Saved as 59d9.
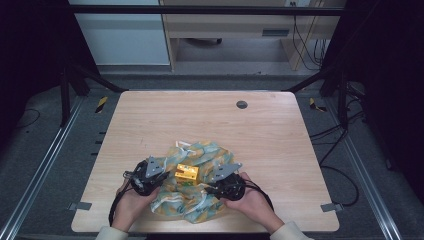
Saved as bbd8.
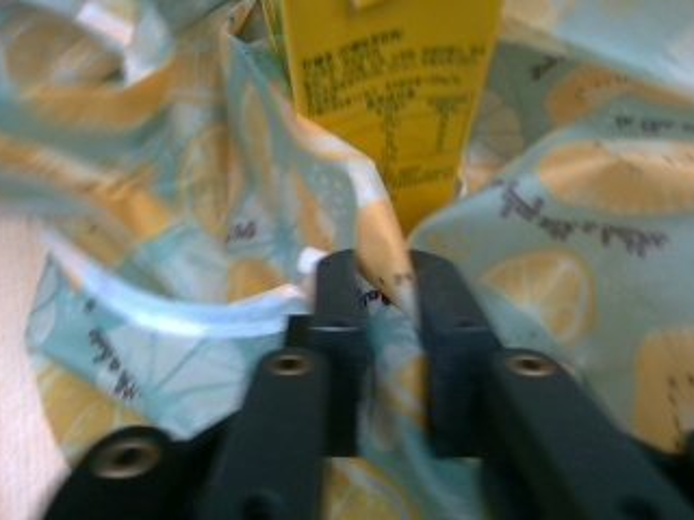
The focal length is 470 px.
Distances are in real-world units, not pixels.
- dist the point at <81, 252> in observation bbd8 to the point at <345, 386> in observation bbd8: 10.6 centimetres
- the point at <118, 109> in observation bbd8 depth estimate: 16.4 centimetres
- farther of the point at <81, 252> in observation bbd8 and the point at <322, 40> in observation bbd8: the point at <81, 252> in observation bbd8
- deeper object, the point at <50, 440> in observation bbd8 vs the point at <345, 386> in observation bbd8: the point at <50, 440> in observation bbd8
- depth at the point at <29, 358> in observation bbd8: 14.2 centimetres
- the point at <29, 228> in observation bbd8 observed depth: 16.2 centimetres
